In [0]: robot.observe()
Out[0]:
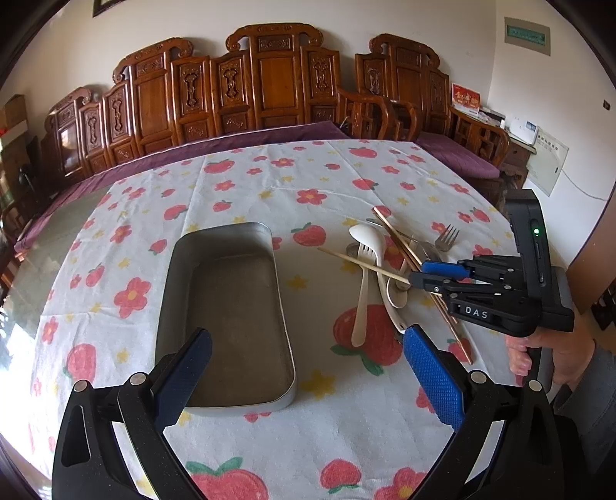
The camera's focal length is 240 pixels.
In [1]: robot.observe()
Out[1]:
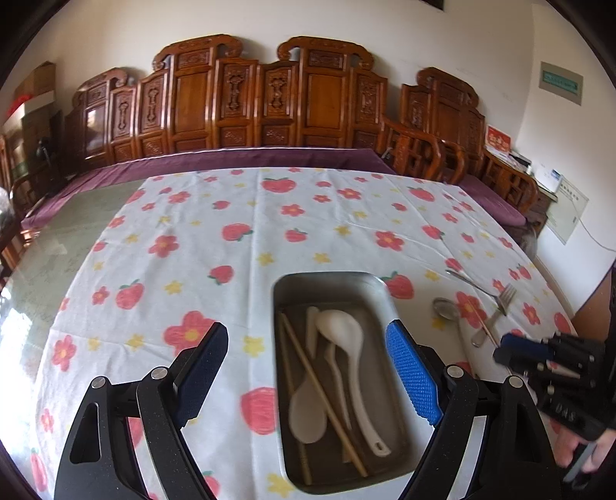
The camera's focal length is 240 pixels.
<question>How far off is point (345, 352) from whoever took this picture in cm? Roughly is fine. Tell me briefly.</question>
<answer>Point (345, 352) sits about 23 centimeters away.</answer>
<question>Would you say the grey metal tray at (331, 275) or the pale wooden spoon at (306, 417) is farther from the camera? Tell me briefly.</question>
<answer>The grey metal tray lies farther out.</answer>
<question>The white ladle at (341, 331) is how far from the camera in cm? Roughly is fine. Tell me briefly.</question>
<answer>The camera is 23 centimeters from the white ladle at (341, 331).</answer>
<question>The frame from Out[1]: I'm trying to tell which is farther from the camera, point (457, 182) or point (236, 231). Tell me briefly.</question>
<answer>Probably point (457, 182).</answer>
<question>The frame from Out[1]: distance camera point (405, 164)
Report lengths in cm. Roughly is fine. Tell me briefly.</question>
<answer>Roughly 93 centimeters.</answer>
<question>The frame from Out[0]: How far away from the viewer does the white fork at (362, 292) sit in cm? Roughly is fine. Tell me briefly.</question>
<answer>It's 28 centimeters away.</answer>
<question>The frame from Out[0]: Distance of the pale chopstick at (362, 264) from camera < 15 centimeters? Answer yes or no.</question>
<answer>No</answer>
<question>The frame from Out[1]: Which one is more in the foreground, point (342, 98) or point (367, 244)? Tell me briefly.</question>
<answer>Point (367, 244) is nearer.</answer>
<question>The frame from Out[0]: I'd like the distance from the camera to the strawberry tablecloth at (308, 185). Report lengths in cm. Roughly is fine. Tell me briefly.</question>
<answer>Somewhere near 45 centimeters.</answer>
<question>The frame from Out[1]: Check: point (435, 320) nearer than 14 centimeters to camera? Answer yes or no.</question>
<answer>No</answer>
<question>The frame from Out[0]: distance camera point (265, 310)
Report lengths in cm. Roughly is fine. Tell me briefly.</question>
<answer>Approximately 26 centimeters.</answer>
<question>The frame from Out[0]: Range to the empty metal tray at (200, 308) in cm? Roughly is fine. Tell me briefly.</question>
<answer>The depth is 26 centimeters.</answer>
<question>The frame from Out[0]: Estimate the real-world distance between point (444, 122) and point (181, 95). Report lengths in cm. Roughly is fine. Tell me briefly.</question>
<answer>~165 centimeters</answer>
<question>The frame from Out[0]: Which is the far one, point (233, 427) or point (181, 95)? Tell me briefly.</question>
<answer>Farther: point (181, 95)</answer>
